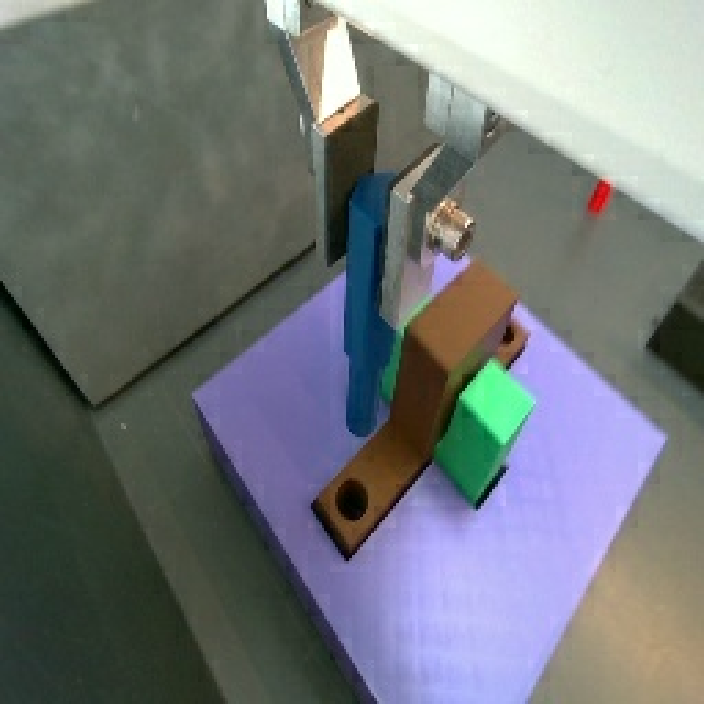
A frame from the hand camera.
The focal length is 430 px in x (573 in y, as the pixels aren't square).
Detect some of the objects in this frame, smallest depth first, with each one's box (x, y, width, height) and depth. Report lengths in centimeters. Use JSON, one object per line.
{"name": "brown plastic block", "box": [314, 261, 214, 297], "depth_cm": 22.3}
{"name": "green block", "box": [434, 360, 102, 146], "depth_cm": 22.7}
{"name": "purple box", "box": [195, 278, 471, 426], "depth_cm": 23.4}
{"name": "green block", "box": [380, 297, 52, 107], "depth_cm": 28.2}

